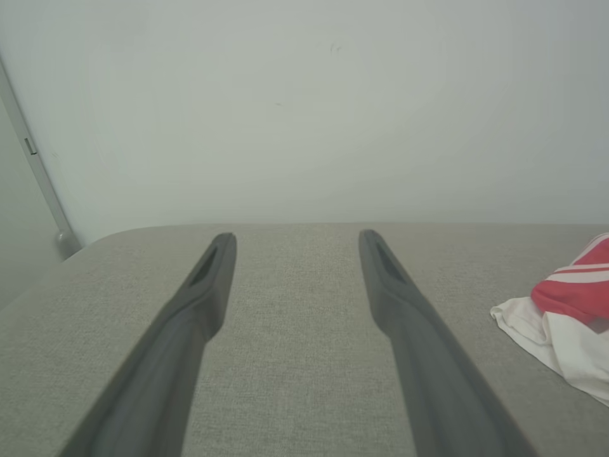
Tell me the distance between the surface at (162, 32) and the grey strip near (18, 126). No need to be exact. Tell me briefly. roughly 15 inches
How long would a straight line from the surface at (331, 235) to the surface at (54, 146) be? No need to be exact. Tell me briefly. Somewhere around 26 inches.
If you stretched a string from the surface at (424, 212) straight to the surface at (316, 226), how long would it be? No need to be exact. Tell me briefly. 12 inches
